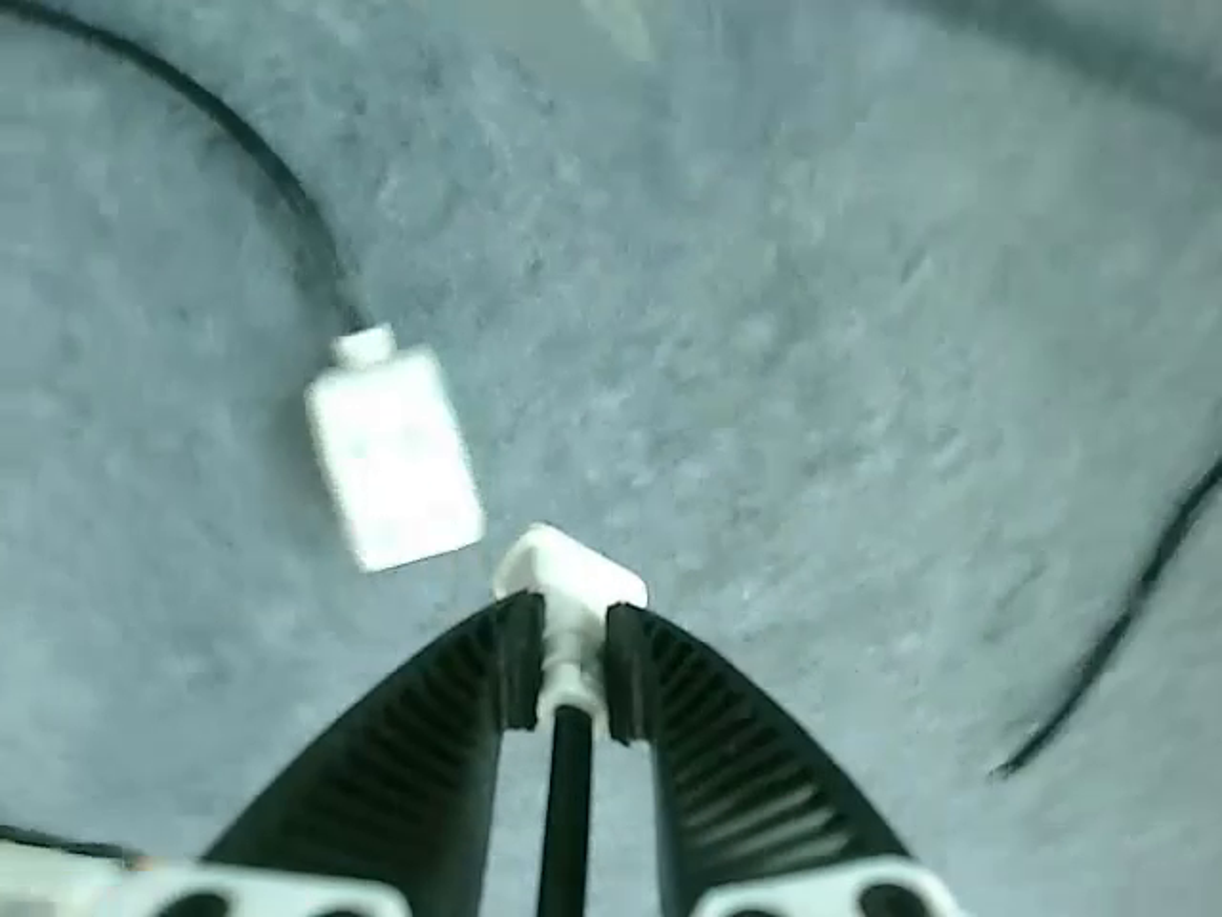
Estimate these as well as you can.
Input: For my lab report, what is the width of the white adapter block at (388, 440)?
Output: roughly 3.2 cm
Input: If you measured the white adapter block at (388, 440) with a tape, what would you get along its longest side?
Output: roughly 5.6 cm
